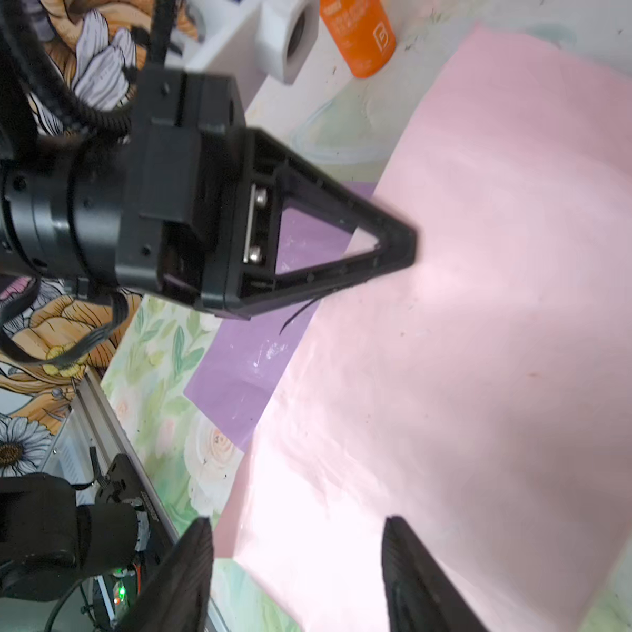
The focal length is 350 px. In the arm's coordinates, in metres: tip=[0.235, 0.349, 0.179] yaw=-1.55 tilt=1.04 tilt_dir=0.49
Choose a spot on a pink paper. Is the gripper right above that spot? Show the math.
Pink paper: pixel (494, 387)
Where the gripper would land: (460, 515)
Error right in the picture ≈ 0.047 m
Error up in the picture ≈ 0.045 m
Picture right, in the arm's axes = (cos(yaw), sin(yaw)) = (cos(-1.55), sin(-1.55)) = (0.021, -1.000)
Picture up, in the arm's axes = (-sin(yaw), cos(yaw)) = (1.000, 0.021)
Move = error right × picture right + error up × picture up = 0.047 × (0.021, -1.000) + 0.045 × (1.000, 0.021) = (0.046, -0.046) m
Goal = tip + move = (0.235, 0.349) + (0.046, -0.046) = (0.281, 0.303) m
Length of the move = √(0.046² + (-0.046)²) = 0.065 m
Lined up (within 0.02 m)? 0.065 ≥ 0.02, so no
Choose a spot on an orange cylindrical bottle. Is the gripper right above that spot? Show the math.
Orange cylindrical bottle: pixel (357, 22)
Where the gripper would land: (460, 515)
Error right in the picture ≈ -0.007 m
Error up in the picture ≈ 0.399 m
Picture right, in the arm's axes = (cos(yaw), sin(yaw)) = (cos(-1.55), sin(-1.55)) = (0.021, -1.000)
Picture up, in the arm's axes = (-sin(yaw), cos(yaw)) = (1.000, 0.021)
Move = error right × picture right + error up × picture up = -0.007 × (0.021, -1.000) + 0.399 × (1.000, 0.021) = (0.399, 0.015) m
Goal = tip + move = (0.235, 0.349) + (0.399, 0.015) = (0.634, 0.364) m
Length of the move = √(0.399² + 0.015²) = 0.399 m
Lined up (within 0.02 m)? 0.399 ≥ 0.02, so no
